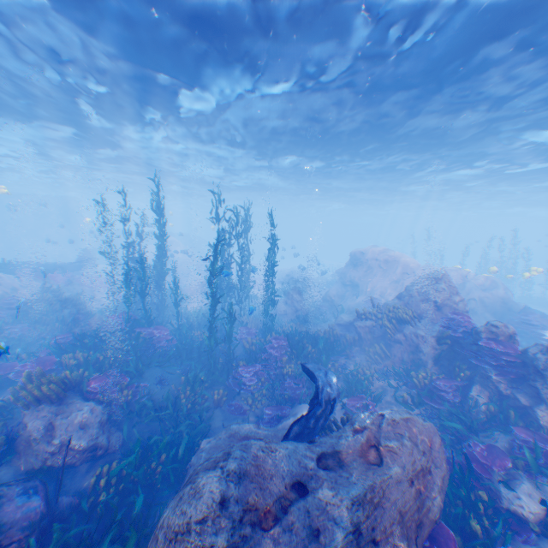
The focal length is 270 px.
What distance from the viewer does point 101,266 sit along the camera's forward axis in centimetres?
3042

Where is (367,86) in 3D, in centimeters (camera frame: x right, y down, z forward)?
(412, -822, 1204)

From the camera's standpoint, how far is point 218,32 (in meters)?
9.18

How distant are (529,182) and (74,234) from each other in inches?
2171

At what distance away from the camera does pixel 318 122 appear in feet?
51.6

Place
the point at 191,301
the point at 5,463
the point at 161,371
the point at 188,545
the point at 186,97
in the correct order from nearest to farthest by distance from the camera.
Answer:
the point at 188,545
the point at 5,463
the point at 161,371
the point at 186,97
the point at 191,301

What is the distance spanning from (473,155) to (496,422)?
1991 centimetres

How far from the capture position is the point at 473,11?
26.2 feet

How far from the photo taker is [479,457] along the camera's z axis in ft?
22.3

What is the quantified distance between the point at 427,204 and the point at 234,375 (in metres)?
45.4

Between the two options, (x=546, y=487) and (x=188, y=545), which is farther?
(x=546, y=487)

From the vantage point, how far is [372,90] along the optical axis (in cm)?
1229

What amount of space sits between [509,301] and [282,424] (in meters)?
17.3

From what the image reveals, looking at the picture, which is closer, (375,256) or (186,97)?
(186,97)

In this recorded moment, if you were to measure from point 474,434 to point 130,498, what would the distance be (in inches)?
364

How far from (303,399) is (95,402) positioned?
713cm

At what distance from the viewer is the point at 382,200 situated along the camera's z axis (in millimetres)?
43031

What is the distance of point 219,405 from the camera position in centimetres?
1053

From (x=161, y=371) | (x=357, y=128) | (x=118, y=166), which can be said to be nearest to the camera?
(x=161, y=371)

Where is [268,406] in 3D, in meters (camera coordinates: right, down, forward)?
(-0.20, 4.76, 9.85)

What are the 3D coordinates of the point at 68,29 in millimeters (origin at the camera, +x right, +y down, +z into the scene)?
(-6976, -8315, 9320)

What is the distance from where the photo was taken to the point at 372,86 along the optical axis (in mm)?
12023
